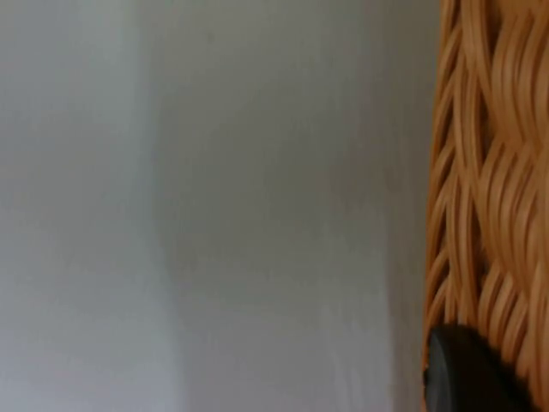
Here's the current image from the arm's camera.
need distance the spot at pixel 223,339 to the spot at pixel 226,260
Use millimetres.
about 27 mm
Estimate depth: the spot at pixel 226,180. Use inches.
about 6.8 in
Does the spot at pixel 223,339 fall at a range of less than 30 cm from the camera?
yep
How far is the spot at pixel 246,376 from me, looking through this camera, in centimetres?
about 18.1 cm
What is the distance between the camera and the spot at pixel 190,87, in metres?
about 0.165 m
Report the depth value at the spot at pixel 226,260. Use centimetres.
about 17.6 cm
